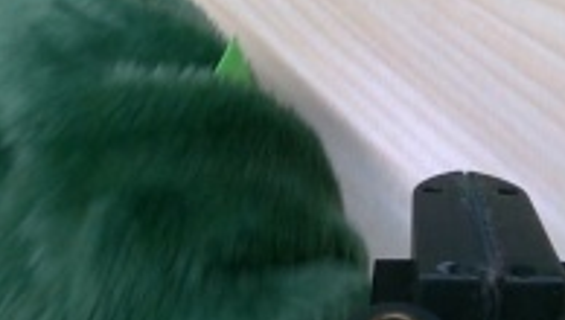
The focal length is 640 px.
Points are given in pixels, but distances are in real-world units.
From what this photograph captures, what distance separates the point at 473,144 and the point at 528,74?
31 mm

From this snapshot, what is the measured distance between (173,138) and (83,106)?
0.030 metres

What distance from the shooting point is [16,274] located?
12.2 centimetres

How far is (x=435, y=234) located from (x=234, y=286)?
32 millimetres

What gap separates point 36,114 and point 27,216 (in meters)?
0.023

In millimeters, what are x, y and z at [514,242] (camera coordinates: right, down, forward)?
(31, 11, 80)

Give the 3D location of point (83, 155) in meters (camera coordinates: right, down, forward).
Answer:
(-0.037, -0.001, 0.129)

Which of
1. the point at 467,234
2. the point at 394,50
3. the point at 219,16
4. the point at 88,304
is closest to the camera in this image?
the point at 467,234

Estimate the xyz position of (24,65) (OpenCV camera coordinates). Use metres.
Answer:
(-0.044, -0.016, 0.121)

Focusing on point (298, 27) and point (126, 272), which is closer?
point (126, 272)

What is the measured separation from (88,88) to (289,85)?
0.084 metres

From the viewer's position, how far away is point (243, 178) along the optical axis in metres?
0.113

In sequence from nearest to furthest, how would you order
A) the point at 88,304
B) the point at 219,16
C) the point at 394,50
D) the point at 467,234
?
the point at 467,234
the point at 88,304
the point at 394,50
the point at 219,16

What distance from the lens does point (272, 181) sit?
118 mm

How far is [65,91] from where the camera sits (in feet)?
0.442

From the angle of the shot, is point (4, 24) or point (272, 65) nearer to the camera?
point (4, 24)

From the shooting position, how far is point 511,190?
101 mm

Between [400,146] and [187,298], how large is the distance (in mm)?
100

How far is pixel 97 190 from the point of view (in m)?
0.127

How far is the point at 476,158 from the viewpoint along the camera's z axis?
171 mm

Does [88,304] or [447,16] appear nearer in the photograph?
[88,304]

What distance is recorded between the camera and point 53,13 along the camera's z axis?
132 mm

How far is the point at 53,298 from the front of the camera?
0.118 metres
